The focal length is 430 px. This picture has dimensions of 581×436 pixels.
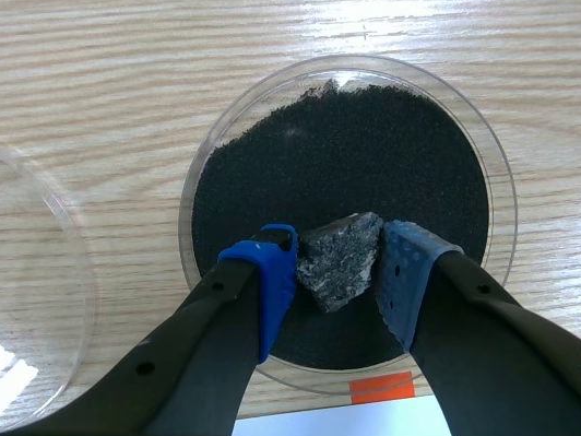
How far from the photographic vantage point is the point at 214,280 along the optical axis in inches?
4.00

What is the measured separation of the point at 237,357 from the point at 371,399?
5.4cm

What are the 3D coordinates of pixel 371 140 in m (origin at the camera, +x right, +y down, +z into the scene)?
(0.023, -0.021, 0.120)

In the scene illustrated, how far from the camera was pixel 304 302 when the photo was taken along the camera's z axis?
124 mm

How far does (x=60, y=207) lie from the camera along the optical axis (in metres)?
0.119

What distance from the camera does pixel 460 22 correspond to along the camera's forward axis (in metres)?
0.121

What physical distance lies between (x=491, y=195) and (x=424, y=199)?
0.88 inches

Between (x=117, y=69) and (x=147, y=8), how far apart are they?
0.018 meters

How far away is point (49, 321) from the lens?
121 millimetres

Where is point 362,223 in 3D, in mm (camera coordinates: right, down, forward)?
(22, 2, 131)

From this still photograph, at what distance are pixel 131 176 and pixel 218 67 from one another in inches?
1.49

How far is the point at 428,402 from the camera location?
132mm

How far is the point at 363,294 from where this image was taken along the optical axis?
125 millimetres

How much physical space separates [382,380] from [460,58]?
9.8 cm

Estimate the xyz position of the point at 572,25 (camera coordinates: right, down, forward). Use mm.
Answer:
(81, -55, 123)

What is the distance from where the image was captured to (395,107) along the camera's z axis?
0.120 metres

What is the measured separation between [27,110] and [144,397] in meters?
0.089

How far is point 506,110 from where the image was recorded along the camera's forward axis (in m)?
0.125
